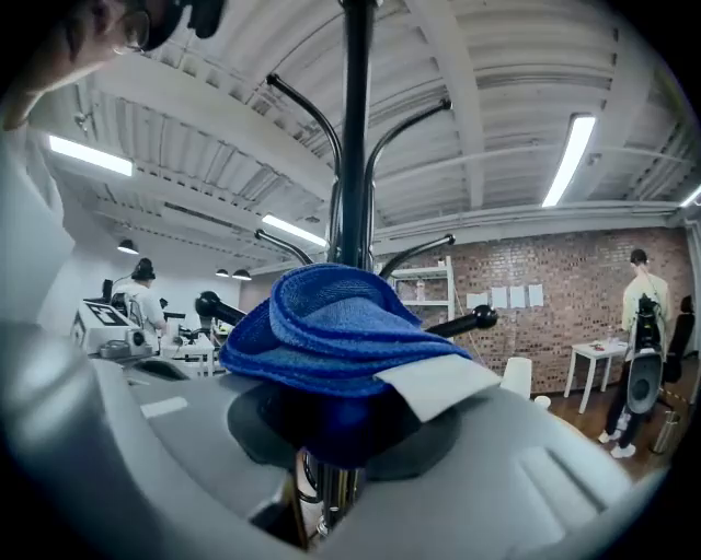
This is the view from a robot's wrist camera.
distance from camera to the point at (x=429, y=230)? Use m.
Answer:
2.26
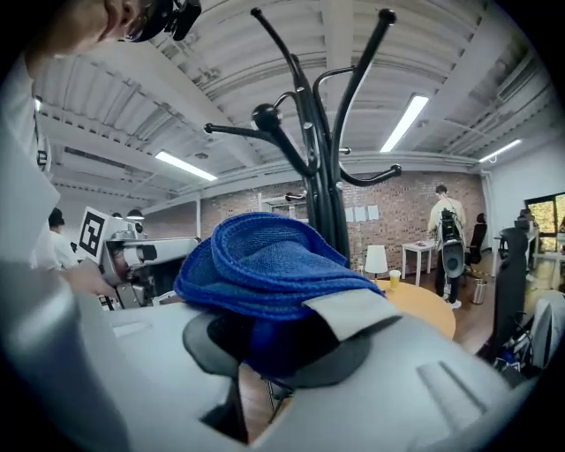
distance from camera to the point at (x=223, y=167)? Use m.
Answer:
2.94
